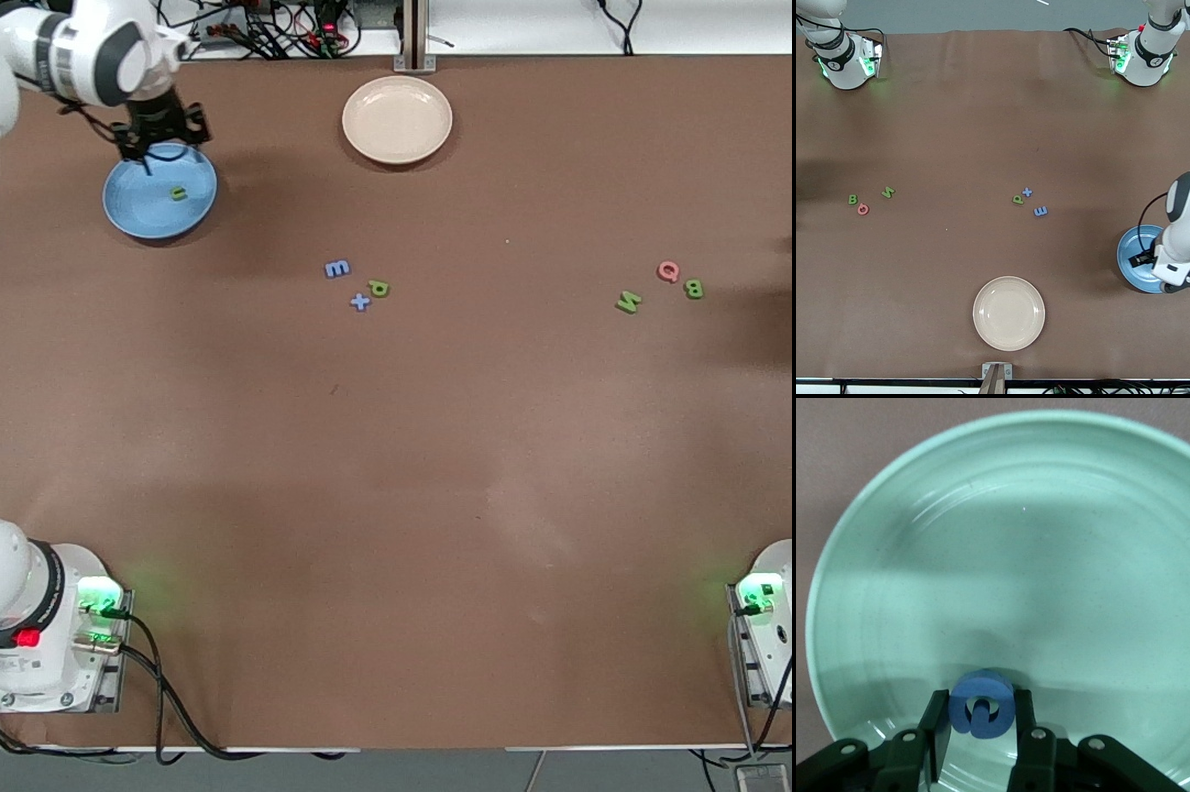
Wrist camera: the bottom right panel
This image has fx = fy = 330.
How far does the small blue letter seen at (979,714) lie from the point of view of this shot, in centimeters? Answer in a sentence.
Measured from the camera, the small blue letter seen at (979,714) is 14.8 cm away.
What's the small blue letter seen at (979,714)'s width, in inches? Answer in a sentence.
In reality, the small blue letter seen at (979,714) is 1.2 in wide.
